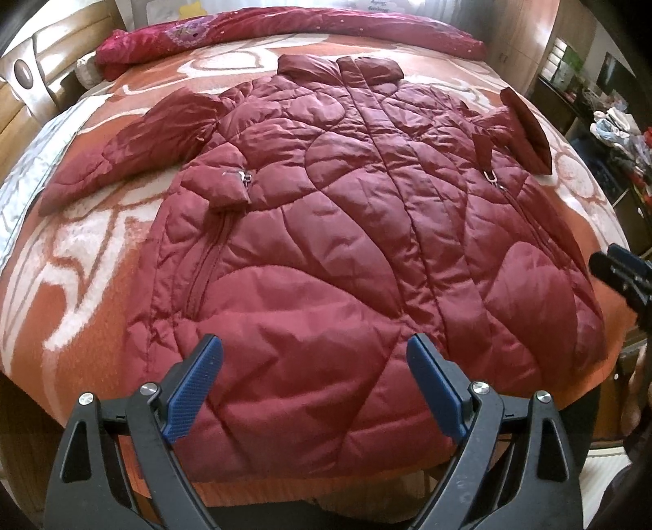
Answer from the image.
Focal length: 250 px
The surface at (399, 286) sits 0.181m from the camera.
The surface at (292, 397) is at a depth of 0.131m.
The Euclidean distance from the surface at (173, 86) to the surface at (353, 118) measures 0.512m.
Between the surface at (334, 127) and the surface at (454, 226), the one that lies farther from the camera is the surface at (334, 127).
